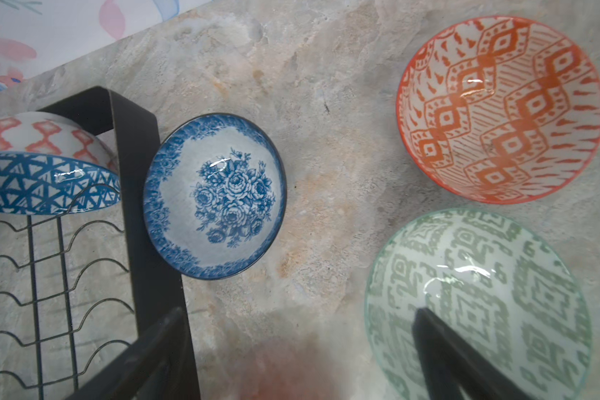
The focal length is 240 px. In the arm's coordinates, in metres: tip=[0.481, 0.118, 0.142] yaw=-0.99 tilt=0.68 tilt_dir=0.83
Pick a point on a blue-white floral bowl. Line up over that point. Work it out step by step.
Blue-white floral bowl: pixel (216, 183)
Where the gripper would land: (324, 273)
Error right in the picture ≈ -0.102 m
Error up in the picture ≈ 0.078 m
Picture right, in the arm's axes = (cos(yaw), sin(yaw)) = (cos(-0.99), sin(-0.99)) = (0.549, -0.836)
Picture up, in the arm's axes = (-sin(yaw), cos(yaw)) = (0.836, 0.549)
Move = error right × picture right + error up × picture up = -0.102 × (0.549, -0.836) + 0.078 × (0.836, 0.549) = (0.009, 0.128) m
Target = tip + move = (0.481, 0.118) + (0.009, 0.128) = (0.490, 0.246) m
Length of the move = √(0.009² + 0.128²) = 0.128 m
Lined up already (within 0.02 m)? 0.128 ≥ 0.02, so no
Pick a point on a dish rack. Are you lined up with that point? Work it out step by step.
Dish rack: pixel (96, 108)
Where the gripper would land: (324, 273)
Error right in the picture ≈ -0.193 m
Error up in the picture ≈ 0.135 m
Picture right, in the arm's axes = (cos(yaw), sin(yaw)) = (cos(-0.99), sin(-0.99)) = (0.549, -0.836)
Picture up, in the arm's axes = (-sin(yaw), cos(yaw)) = (0.836, 0.549)
Move = error right × picture right + error up × picture up = -0.193 × (0.549, -0.836) + 0.135 × (0.836, 0.549) = (0.007, 0.235) m
Target = tip + move = (0.481, 0.118) + (0.007, 0.235) = (0.488, 0.353) m
Length of the move = √(0.007² + 0.235²) = 0.235 m
Lined up (within 0.02 m)? 0.235 ≥ 0.02, so no
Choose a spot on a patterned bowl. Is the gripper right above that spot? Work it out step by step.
Patterned bowl: pixel (501, 107)
Where the gripper would land: (324, 273)
Error right in the picture ≈ 0.144 m
Error up in the picture ≈ 0.122 m
Picture right, in the arm's axes = (cos(yaw), sin(yaw)) = (cos(-0.99), sin(-0.99)) = (0.549, -0.836)
Picture up, in the arm's axes = (-sin(yaw), cos(yaw)) = (0.836, 0.549)
Move = error right × picture right + error up × picture up = 0.144 × (0.549, -0.836) + 0.122 × (0.836, 0.549) = (0.181, -0.053) m
Target = tip + move = (0.481, 0.118) + (0.181, -0.053) = (0.662, 0.065) m
Length of the move = √(0.181² + (-0.053)²) = 0.189 m
Lined up (within 0.02 m)? 0.189 ≥ 0.02, so no
